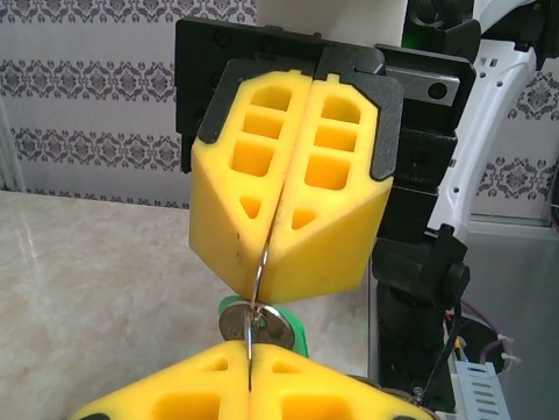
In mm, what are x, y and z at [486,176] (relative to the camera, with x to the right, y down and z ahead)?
(328, -54, 749)

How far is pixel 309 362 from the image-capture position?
0.273 ft

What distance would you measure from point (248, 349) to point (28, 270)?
65.1 cm

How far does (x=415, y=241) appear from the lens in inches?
6.97

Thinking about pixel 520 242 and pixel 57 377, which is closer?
pixel 57 377

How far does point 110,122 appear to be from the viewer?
82.7cm

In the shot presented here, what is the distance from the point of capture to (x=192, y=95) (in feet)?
0.532

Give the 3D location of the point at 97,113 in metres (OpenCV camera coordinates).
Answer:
(-0.339, -0.179, 0.822)

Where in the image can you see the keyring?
[262,260]

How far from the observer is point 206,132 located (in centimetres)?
11.7

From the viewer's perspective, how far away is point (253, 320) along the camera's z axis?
102 millimetres

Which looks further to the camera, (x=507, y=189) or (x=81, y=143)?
(x=81, y=143)

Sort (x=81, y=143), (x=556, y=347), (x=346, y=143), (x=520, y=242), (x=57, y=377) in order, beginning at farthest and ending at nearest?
(x=81, y=143) > (x=520, y=242) > (x=556, y=347) > (x=57, y=377) > (x=346, y=143)

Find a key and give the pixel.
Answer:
(238, 324)

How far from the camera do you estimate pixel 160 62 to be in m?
0.755

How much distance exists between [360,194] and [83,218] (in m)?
0.748

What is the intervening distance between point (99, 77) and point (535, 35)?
664 mm

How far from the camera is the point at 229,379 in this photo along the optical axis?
75 millimetres

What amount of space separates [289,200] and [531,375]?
0.498 m
